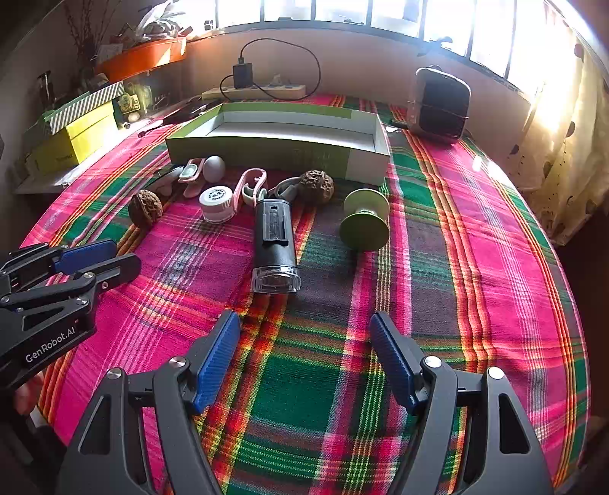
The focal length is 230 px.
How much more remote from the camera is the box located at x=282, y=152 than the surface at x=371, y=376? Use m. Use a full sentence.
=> Seen from the camera, the box located at x=282, y=152 lies further off than the surface at x=371, y=376 by about 0.100 m.
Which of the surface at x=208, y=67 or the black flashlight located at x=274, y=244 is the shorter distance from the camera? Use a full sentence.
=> Of the surface at x=208, y=67 and the black flashlight located at x=274, y=244, the lower depth value goes to the black flashlight located at x=274, y=244.
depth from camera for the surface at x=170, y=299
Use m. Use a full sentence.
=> From the look of it, the surface at x=170, y=299 is 0.128 m from the camera.
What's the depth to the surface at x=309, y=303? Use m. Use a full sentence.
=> Looking through the camera, the surface at x=309, y=303 is about 0.133 m away.
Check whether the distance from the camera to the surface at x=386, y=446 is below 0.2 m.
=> yes
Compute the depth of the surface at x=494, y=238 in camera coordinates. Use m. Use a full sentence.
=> In this image, the depth of the surface at x=494, y=238 is roughly 0.179 m.
